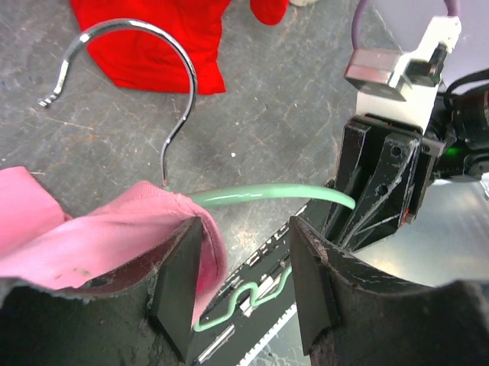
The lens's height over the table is 475 millimeters.
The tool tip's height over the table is 333 millimeters.
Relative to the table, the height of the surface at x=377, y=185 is 286 millimeters.
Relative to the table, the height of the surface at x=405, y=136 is 309 millimeters.
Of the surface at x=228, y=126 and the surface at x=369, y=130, the surface at x=369, y=130 is higher.
